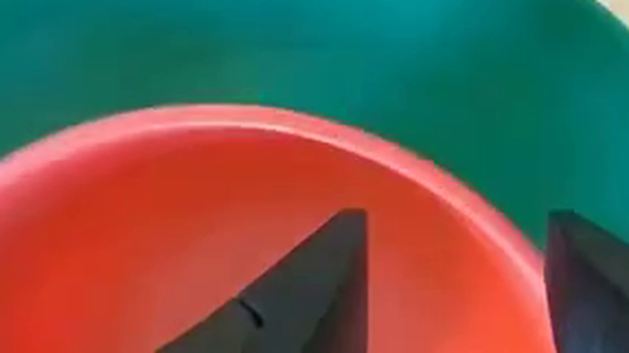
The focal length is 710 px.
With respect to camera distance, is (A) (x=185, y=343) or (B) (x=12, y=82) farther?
(B) (x=12, y=82)

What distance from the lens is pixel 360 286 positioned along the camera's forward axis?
92 mm

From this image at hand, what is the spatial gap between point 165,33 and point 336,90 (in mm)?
49

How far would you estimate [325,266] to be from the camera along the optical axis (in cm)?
8.4

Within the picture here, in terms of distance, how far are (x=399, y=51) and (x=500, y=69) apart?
1.08 inches

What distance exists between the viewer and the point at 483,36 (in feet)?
0.592

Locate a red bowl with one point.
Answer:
(115, 270)

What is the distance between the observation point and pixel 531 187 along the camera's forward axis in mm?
193

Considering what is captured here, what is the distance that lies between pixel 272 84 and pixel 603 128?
0.091 m

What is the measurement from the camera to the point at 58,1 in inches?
7.36

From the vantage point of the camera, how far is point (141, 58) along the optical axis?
19.9 centimetres

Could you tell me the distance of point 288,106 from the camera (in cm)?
20.3

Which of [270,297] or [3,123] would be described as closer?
[270,297]

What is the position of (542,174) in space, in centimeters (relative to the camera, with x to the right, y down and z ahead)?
(6.3, 0.0, 19.0)

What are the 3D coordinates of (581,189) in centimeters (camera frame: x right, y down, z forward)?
(7.2, 0.4, 18.6)

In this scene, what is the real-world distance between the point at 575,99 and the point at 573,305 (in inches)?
4.00

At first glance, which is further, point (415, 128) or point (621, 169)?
point (415, 128)

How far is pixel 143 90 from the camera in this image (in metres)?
0.205
